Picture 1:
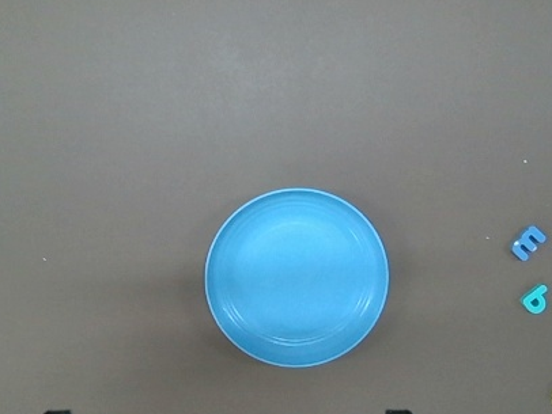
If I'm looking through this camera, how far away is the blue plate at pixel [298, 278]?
about 58.2 centimeters
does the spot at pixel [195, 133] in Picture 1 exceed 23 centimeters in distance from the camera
yes
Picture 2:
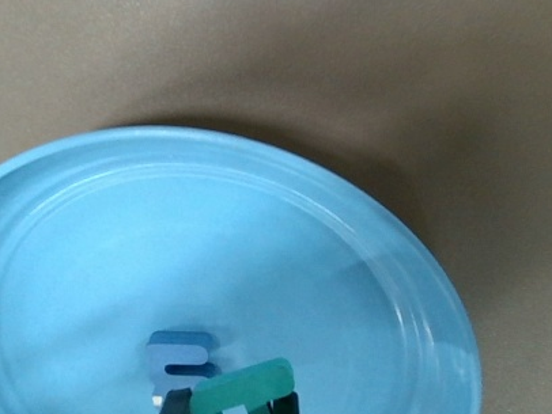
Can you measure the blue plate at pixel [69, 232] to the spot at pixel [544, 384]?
about 17.9 centimeters
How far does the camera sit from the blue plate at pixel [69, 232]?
about 17.5 centimeters
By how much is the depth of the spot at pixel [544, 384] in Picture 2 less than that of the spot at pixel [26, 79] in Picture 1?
36.5 centimeters
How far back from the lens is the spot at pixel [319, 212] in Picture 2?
about 16.2 centimeters
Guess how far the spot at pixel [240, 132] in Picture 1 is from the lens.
about 57.2 centimeters
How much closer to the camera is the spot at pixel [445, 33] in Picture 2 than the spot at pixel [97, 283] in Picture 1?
43.3 centimeters
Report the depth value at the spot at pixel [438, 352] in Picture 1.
about 60.2 centimeters
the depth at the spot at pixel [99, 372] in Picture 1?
about 59.3 centimeters
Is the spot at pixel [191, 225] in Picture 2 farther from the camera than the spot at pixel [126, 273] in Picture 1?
no
